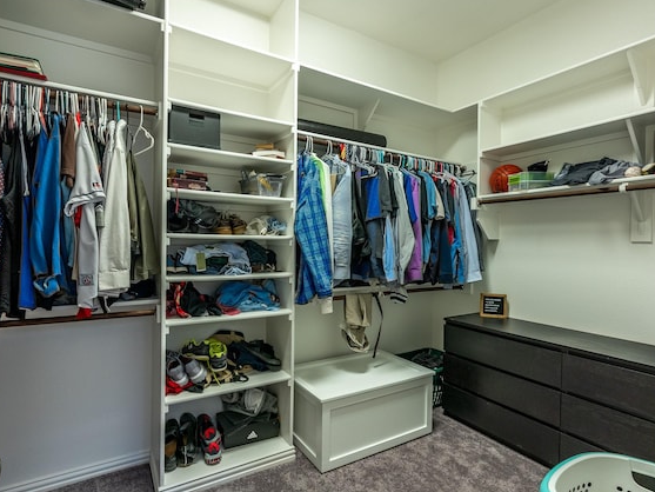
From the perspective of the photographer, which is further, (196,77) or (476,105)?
(476,105)

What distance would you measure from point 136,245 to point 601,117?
274cm

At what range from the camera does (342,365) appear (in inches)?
94.8

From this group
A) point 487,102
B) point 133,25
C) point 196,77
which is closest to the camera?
point 133,25

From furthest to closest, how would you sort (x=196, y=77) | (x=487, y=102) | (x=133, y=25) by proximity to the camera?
(x=487, y=102) → (x=196, y=77) → (x=133, y=25)

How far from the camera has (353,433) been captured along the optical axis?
198cm

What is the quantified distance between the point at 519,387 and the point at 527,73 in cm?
215

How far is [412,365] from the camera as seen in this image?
2.39 metres

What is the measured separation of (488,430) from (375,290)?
1116 mm

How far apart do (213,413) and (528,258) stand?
93.7 inches

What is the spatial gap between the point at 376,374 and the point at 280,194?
51.1 inches

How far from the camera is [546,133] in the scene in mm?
2388

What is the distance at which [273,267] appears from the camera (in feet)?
6.69

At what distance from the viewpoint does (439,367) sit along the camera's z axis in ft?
8.97

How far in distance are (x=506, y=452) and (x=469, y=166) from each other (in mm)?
2049

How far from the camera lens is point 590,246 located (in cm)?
226

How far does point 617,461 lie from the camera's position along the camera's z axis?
45.2 inches

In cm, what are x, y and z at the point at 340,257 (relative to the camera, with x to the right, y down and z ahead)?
(7, 6, 199)

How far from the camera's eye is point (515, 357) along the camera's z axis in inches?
83.7

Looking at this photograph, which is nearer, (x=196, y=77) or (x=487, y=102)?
(x=196, y=77)

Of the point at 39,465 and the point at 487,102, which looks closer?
the point at 39,465

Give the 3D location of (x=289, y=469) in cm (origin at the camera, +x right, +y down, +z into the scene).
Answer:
(-21, 122, 188)

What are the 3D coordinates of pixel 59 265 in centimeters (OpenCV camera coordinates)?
(-107, 8, 131)
